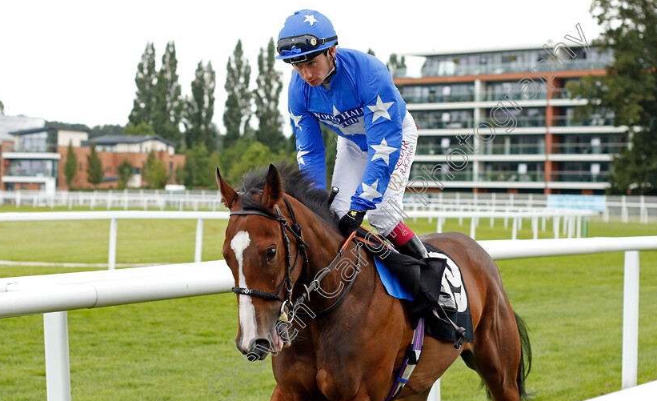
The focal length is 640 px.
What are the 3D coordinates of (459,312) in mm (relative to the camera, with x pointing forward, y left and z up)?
(2721, -554, -473)

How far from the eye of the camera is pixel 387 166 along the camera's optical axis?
96.5 inches

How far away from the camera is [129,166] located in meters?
58.5

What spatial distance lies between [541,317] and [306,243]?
201 inches

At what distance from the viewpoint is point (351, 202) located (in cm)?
244

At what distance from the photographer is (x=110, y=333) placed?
5541 millimetres

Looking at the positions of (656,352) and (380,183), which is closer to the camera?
(380,183)

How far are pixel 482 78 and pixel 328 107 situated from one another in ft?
151

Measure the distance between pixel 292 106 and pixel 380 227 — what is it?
2.07 feet

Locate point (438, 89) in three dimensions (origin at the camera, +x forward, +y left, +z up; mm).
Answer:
(48771, -8292, 8414)

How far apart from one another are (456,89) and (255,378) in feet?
150

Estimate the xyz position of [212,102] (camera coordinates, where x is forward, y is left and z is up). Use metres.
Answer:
(63.71, 11.48, 9.74)

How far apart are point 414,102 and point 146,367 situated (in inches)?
1784

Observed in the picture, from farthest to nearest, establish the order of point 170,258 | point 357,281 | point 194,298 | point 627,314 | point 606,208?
point 606,208 → point 170,258 → point 194,298 → point 627,314 → point 357,281

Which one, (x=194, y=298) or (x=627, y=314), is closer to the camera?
(x=627, y=314)

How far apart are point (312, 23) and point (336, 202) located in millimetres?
726

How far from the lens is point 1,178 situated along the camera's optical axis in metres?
61.2

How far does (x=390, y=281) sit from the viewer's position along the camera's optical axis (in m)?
2.45

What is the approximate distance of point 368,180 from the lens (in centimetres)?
241

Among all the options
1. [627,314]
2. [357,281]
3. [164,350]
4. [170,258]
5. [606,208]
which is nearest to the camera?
[357,281]

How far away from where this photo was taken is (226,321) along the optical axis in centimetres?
624

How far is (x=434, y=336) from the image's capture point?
259 cm

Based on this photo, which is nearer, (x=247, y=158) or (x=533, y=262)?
(x=533, y=262)
